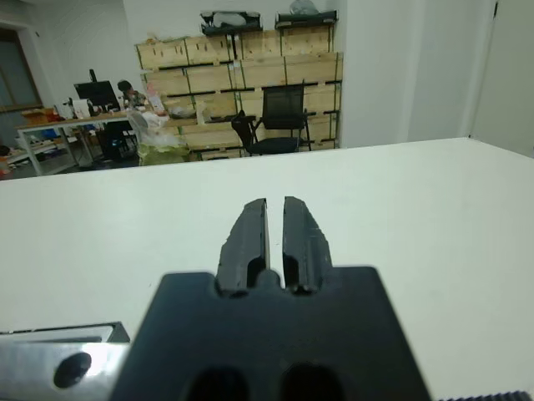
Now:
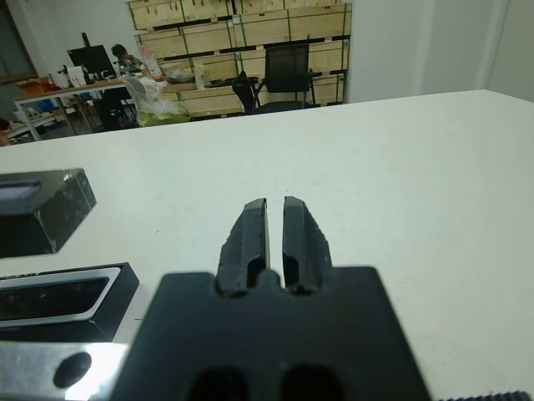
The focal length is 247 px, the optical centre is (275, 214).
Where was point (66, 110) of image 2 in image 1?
[68, 139]
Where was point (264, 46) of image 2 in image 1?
[262, 88]
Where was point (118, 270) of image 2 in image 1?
[110, 329]
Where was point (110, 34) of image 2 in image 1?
[116, 71]
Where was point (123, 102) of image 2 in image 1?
[125, 133]
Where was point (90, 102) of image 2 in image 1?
[92, 132]
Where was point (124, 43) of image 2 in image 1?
[130, 80]
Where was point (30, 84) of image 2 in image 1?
[35, 114]
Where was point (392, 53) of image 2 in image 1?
[381, 96]
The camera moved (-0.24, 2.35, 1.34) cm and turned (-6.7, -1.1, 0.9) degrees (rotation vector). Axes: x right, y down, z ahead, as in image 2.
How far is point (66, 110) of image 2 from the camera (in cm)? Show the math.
In image 1: (68, 139)
Lens distortion: small
Corrected for the turn = (68, 139) rotated by (6.7, 1.1, -0.9) degrees = (66, 111)
Shift in y = 111 - 110 = 1 px, too small to triangulate
Depth by eye ~ 334.6 cm
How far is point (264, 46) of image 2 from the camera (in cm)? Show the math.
In image 1: (262, 88)
Lens distortion: small
Corrected for the turn = (262, 88) rotated by (6.7, 1.1, -0.9) degrees = (264, 49)
Shift in y = 49 - 46 = 3 px, too small to triangulate
Depth by eye ~ 238.7 cm
